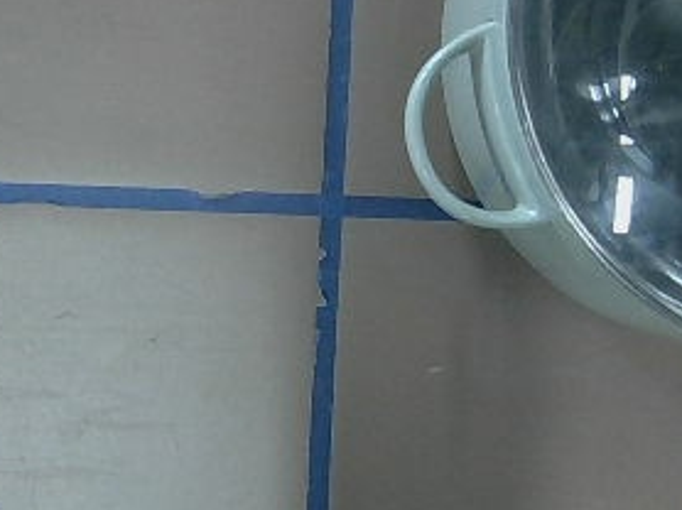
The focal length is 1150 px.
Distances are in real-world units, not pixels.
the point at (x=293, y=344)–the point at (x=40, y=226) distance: 13cm
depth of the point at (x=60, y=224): 51cm
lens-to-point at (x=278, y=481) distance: 53cm
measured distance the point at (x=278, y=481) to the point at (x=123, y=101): 19cm
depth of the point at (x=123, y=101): 51cm
